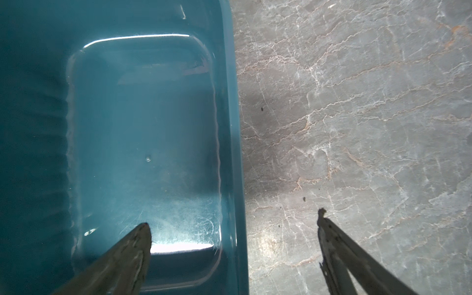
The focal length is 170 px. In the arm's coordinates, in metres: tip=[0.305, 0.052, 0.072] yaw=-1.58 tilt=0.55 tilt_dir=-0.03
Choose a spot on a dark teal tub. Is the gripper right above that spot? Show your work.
Dark teal tub: pixel (143, 114)
Going straight down, the gripper lands at: (233, 238)
Offset right in the picture ~ -0.086 m
Offset up in the picture ~ 0.081 m
Picture right, in the arm's axes = (cos(yaw), sin(yaw)) = (cos(-1.58), sin(-1.58)) = (-0.009, -1.000)
Picture up, in the arm's axes = (-sin(yaw), cos(yaw)) = (1.000, -0.009)
Move = offset right * picture right + offset up * picture up = -0.086 * (-0.009, -1.000) + 0.081 * (1.000, -0.009) = (0.082, 0.085) m
Target = tip + move = (0.305, 0.052) + (0.082, 0.085) = (0.387, 0.137) m
Length of the move = sqrt(0.082**2 + 0.085**2) = 0.118 m
Lined up (within 0.02 m)? 0.118 >= 0.02, so no
